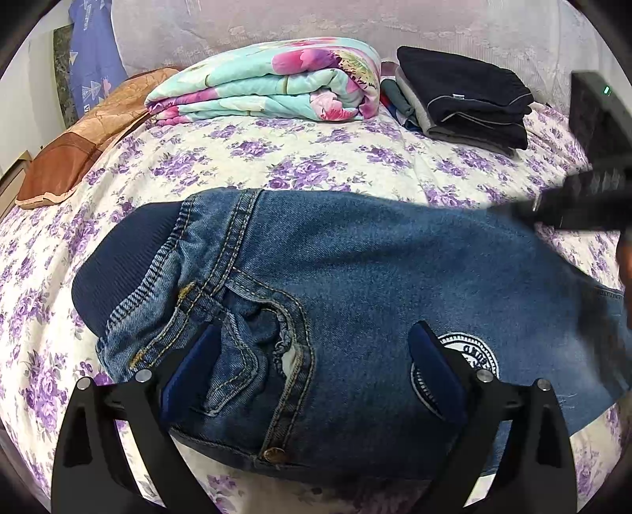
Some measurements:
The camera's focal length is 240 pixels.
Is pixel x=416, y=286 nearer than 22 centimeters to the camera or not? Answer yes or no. Yes.
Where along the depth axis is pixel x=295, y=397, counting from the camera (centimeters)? 9.1 centimeters.
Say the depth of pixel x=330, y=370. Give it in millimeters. 96 millimeters.
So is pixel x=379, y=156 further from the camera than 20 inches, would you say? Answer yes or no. No.
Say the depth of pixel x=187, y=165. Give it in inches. 9.6 inches.
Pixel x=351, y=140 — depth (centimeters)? 26.7 centimeters.
